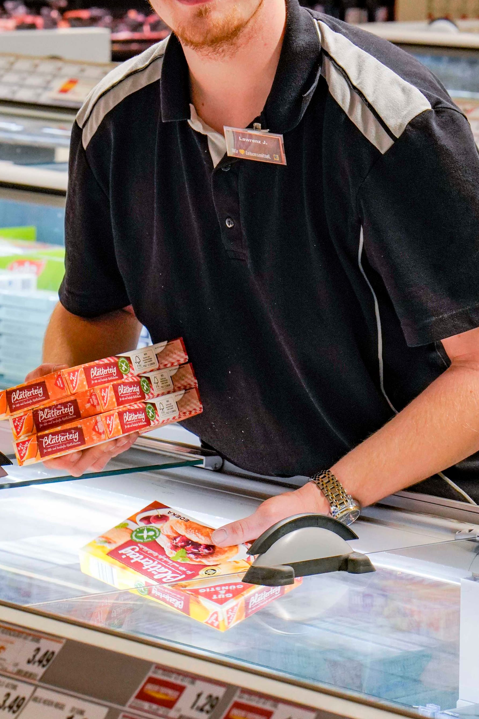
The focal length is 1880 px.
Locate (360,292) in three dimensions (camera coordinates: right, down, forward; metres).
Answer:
(0.11, -0.06, 1.77)

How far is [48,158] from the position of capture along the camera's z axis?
12.5 feet

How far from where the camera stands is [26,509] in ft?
5.05

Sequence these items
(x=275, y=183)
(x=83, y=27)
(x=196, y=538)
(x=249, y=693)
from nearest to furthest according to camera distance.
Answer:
(x=249, y=693) → (x=196, y=538) → (x=275, y=183) → (x=83, y=27)

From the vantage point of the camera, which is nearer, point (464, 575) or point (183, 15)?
point (464, 575)

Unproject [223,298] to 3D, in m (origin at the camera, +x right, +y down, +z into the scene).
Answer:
(-0.02, -0.06, 1.82)

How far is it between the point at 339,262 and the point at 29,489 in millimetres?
376

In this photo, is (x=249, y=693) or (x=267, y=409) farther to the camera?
(x=267, y=409)

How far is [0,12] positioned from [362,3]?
1423 mm

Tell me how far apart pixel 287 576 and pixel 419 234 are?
17.1 inches

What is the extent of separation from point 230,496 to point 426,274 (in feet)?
0.87

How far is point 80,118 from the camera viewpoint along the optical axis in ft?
6.34

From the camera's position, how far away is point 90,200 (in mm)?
1958

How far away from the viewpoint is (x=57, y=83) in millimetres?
4766

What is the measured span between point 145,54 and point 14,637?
0.78m

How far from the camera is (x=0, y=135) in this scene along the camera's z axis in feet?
13.7

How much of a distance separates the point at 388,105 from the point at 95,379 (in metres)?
0.36

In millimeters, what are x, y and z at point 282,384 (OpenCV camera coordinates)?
(41, 24, 1820)

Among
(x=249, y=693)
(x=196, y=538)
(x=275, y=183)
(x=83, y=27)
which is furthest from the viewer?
(x=83, y=27)

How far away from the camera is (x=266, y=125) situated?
1751 millimetres

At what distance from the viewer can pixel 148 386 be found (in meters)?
1.78

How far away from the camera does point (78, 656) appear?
128 cm

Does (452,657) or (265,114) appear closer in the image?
(452,657)
